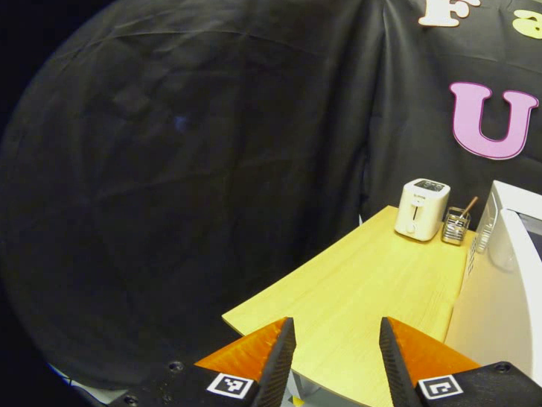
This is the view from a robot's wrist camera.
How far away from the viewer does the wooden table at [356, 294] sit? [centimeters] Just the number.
39.7

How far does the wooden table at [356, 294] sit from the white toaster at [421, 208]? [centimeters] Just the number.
34.9

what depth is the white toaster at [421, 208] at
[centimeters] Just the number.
55.0

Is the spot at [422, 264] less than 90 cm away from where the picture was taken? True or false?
True.

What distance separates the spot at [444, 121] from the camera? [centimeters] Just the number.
64.6

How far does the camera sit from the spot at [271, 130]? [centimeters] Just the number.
60.1

